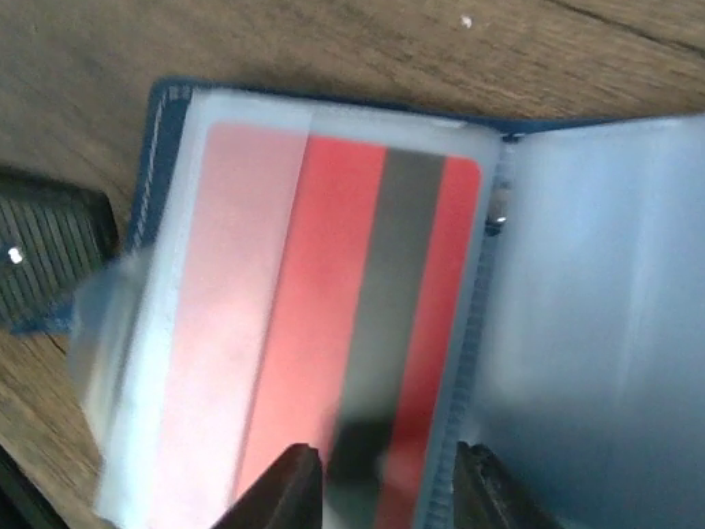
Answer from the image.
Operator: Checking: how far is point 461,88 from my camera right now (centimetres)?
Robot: Close to 10.9 cm.
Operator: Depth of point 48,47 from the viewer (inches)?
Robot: It's about 6.9 in away.
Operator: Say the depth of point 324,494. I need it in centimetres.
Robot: It's roughly 9.9 cm from the lens.
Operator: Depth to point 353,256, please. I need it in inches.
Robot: Approximately 4.0 in.
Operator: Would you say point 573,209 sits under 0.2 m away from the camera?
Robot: yes
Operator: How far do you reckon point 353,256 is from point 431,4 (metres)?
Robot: Roughly 0.057 m.
